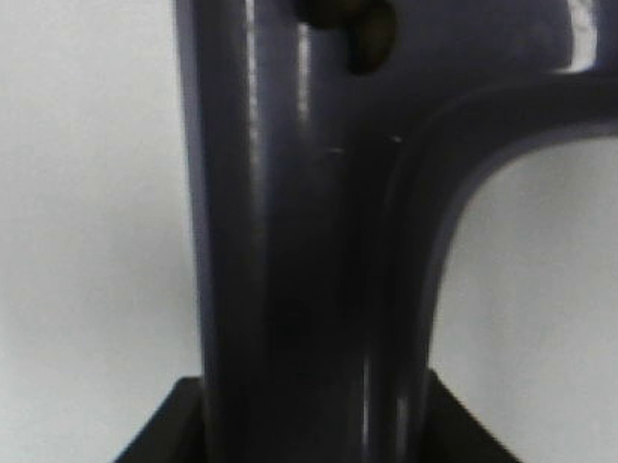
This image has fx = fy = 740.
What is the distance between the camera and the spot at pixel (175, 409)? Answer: Maybe 103 mm.
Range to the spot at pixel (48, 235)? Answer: The spot at pixel (48, 235) sits about 146 mm away.
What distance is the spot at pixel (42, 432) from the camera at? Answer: Roughly 159 mm from the viewpoint.
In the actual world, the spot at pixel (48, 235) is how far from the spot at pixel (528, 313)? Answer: My estimate is 95 mm.
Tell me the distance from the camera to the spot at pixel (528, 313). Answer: 146 mm, roughly.
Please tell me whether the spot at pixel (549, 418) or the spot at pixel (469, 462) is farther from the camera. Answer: My answer is the spot at pixel (549, 418).
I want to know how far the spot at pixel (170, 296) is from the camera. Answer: Estimated at 149 mm.
